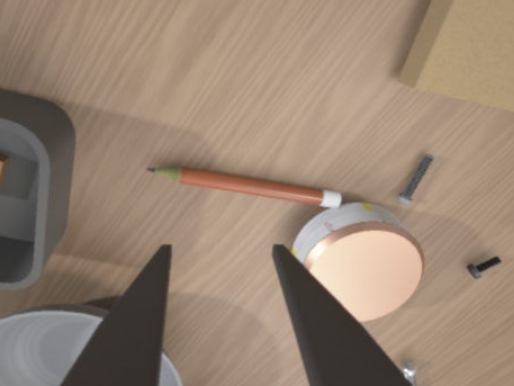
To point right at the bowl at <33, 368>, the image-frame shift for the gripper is down.
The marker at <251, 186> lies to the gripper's right.
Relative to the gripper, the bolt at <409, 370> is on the right.
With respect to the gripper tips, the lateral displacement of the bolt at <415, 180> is 14 centimeters to the right.
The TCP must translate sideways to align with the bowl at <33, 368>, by 15 centimeters to the left.
